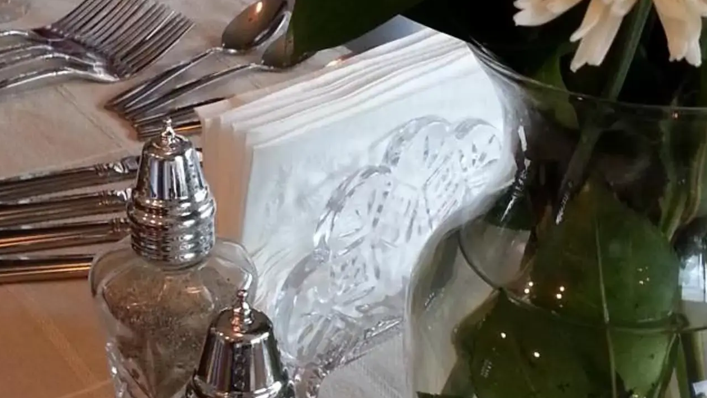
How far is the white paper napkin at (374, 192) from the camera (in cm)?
56.2
